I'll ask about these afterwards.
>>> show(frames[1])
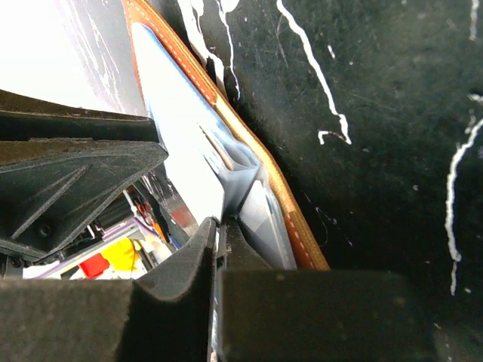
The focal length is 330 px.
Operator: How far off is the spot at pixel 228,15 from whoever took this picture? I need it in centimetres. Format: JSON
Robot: {"value_cm": 9.0}
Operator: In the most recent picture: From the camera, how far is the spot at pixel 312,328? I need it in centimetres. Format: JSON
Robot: {"value_cm": 3.0}
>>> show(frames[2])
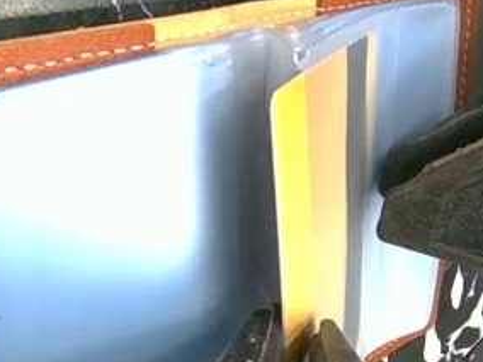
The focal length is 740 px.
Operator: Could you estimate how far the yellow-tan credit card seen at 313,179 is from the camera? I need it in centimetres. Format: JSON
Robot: {"value_cm": 14.9}
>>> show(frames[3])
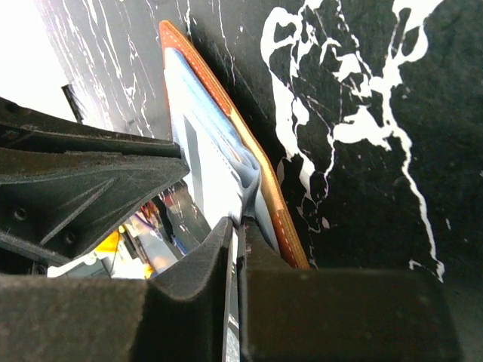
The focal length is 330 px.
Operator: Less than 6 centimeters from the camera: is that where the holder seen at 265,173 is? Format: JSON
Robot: {"value": false}
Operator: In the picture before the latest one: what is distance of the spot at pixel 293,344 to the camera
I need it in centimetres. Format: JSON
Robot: {"value_cm": 14.1}
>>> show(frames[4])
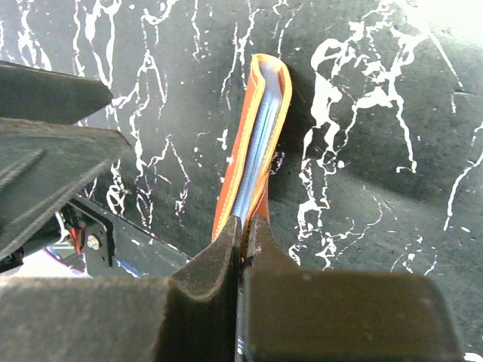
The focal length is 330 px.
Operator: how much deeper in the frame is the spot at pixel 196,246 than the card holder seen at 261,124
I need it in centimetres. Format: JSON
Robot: {"value_cm": 14.7}
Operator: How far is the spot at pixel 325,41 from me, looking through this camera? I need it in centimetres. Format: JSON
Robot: {"value_cm": 18.6}
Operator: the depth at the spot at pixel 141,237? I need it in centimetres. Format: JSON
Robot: {"value_cm": 36.2}
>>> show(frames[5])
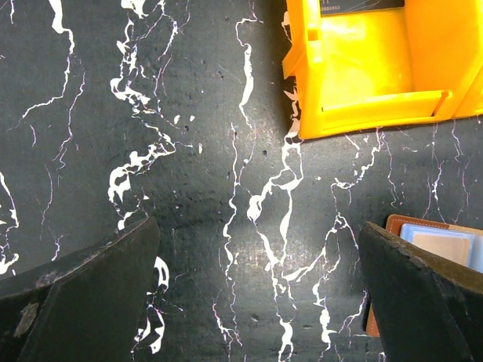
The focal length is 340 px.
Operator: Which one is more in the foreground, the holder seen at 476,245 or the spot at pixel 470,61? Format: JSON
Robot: {"value": "spot at pixel 470,61"}
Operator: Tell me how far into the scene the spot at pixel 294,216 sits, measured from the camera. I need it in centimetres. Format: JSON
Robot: {"value_cm": 27.5}
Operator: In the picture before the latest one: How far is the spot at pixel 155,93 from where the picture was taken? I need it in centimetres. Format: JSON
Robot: {"value_cm": 27.6}
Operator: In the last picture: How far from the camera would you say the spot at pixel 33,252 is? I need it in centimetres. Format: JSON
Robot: {"value_cm": 26.2}
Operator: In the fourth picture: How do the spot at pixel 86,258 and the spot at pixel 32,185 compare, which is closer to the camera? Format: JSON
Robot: {"value": "spot at pixel 32,185"}
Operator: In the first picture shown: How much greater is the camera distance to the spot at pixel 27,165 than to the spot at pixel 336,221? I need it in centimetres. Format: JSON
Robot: {"value_cm": 3.5}
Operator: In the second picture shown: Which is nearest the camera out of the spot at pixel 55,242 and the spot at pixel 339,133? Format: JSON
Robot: {"value": "spot at pixel 55,242"}
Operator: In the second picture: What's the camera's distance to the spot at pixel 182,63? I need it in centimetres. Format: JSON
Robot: {"value_cm": 13.0}
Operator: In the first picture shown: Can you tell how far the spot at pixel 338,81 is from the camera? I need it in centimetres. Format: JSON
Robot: {"value_cm": 6.8}
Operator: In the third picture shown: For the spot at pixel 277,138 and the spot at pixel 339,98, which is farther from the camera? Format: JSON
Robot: {"value": "spot at pixel 277,138"}
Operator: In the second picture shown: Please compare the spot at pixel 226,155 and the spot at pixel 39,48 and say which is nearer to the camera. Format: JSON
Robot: {"value": "spot at pixel 39,48"}
